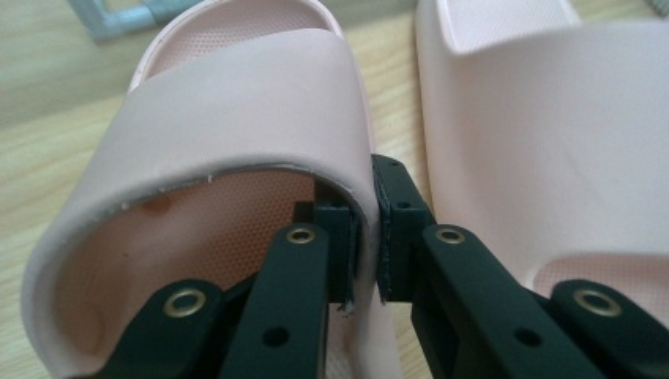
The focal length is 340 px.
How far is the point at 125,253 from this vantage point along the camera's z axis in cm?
11.7

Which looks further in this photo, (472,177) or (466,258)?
(472,177)

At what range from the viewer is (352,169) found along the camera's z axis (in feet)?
0.29

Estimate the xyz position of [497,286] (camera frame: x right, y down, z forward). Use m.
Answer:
(0.029, 0.017, 0.061)

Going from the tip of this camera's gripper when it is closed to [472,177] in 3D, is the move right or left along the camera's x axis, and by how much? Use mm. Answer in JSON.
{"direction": "right", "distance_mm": 50}

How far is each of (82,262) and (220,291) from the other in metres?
0.06

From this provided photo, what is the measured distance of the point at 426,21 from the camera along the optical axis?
7.61 inches

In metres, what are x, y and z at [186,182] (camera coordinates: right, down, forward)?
(-0.035, -0.002, 0.081)

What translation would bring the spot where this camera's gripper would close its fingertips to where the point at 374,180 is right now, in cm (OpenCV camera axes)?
(0.7, 0.2, -0.7)

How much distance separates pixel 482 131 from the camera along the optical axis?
13.3cm

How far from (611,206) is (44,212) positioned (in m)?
0.21

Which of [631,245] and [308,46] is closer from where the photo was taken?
[631,245]

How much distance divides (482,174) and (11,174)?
0.20 meters

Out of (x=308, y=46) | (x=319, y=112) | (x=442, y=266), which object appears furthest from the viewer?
(x=308, y=46)

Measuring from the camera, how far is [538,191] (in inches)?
4.48

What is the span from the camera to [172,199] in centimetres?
13.7

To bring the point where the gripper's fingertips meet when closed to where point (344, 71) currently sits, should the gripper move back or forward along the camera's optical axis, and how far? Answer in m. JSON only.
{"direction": "forward", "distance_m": 0.024}

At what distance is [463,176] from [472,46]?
2.98 inches

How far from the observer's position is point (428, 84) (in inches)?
6.93

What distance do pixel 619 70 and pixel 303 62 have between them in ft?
0.32

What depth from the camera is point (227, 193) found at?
0.14 metres

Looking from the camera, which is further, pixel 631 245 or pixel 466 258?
pixel 631 245

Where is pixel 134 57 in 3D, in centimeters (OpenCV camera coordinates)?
(-11.0, -7.3, 18.7)

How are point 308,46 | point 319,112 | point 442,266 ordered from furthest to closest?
point 308,46, point 319,112, point 442,266

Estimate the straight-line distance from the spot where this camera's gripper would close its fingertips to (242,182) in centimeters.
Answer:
6.0

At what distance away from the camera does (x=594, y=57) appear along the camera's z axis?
0.349 feet
